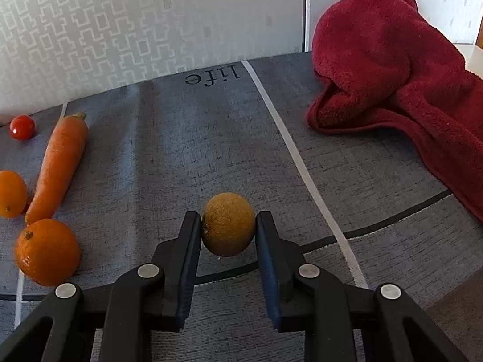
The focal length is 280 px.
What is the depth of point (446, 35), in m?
0.29
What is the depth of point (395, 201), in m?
0.14
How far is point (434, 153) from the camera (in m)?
0.15
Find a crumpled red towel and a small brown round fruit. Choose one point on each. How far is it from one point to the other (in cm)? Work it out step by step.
Crumpled red towel: pixel (433, 111), depth ≈ 14.8 cm
Small brown round fruit: pixel (228, 225), depth ≈ 10.9 cm
Difference in the image plane ≈ 15.1 cm
Depth difference = 14.8 − 10.9 = 3.9 cm
Straight-line distance = √(difference in the image plane² + depth difference²) = √(15.1² + 3.9²) = 15.6 cm
